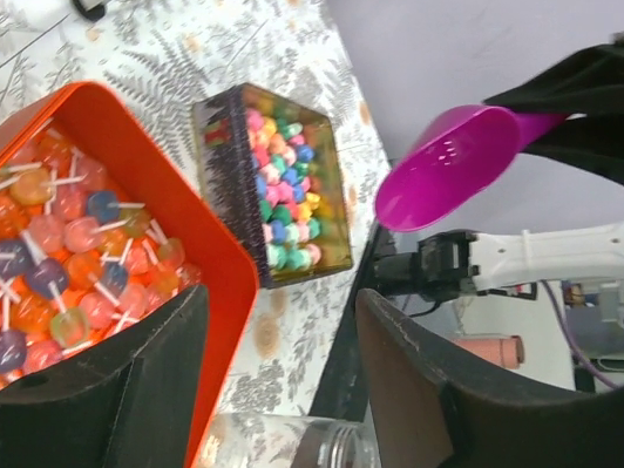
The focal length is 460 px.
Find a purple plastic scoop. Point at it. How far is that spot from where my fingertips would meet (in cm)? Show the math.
Where the fingertips would meet: at (280, 298), depth ≈ 14.9 cm
Purple plastic scoop: at (467, 147), depth ≈ 28.3 cm
Ahead = object depth - fingertip depth = 28.3 - 14.9 = 13.4 cm
Right of the fingertips ≈ 11.4 cm
Down from the fingertips ≈ -7.7 cm
Distance = sqrt(ahead^2 + right^2 + down^2) = sqrt(13.4^2 + 11.4^2 + (-7.7)^2) = 19.2 cm
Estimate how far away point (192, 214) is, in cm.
31.5
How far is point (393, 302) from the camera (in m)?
0.688
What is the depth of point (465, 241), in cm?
59.9
